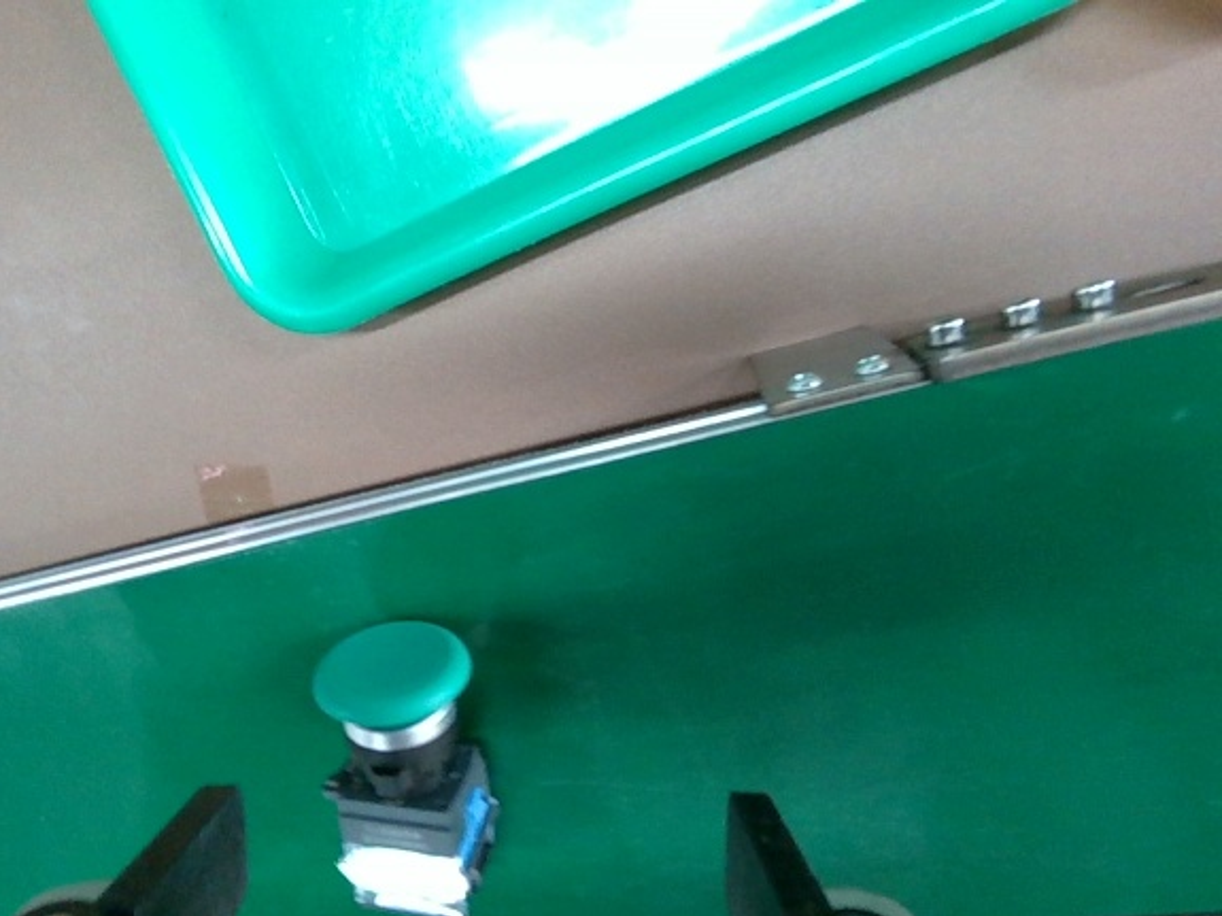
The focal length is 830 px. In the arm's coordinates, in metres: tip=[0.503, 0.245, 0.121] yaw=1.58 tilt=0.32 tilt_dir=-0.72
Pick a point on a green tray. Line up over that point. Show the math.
Green tray: at (364, 149)
Spot straight below the gripper: (550, 667)
Error right in the image ≈ -0.070 m
Error up in the image ≈ 0.132 m
Image right, in the arm's axes = (cos(yaw), sin(yaw)) = (cos(1.58), sin(1.58)) = (-0.009, 1.000)
Image up, in the arm's axes = (-sin(yaw), cos(yaw)) = (-1.000, -0.009)
Move = error right * image right + error up * image up = -0.070 * (-0.009, 1.000) + 0.132 * (-1.000, -0.009) = (-0.131, -0.071) m
New position = tip + move = (0.503, 0.245) + (-0.131, -0.071) = (0.372, 0.174) m
Distance to move = sqrt((-0.131)^2 + (-0.071)^2) = 0.149 m
Lined up already (within 0.02 m)? 0.149 >= 0.02, so no
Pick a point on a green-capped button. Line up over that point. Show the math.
Green-capped button: at (402, 670)
Spot straight below the gripper: (550, 667)
Error right in the image ≈ -0.034 m
Error up in the image ≈ 0.006 m
Image right, in the arm's axes = (cos(yaw), sin(yaw)) = (cos(1.58), sin(1.58)) = (-0.009, 1.000)
Image up, in the arm's axes = (-sin(yaw), cos(yaw)) = (-1.000, -0.009)
Move = error right * image right + error up * image up = -0.034 * (-0.009, 1.000) + 0.006 * (-1.000, -0.009) = (-0.006, -0.034) m
New position = tip + move = (0.503, 0.245) + (-0.006, -0.034) = (0.497, 0.211) m
Distance to move = sqrt((-0.006)^2 + (-0.034)^2) = 0.035 m
Lined up already (within 0.02 m)? 0.035 >= 0.02, so no
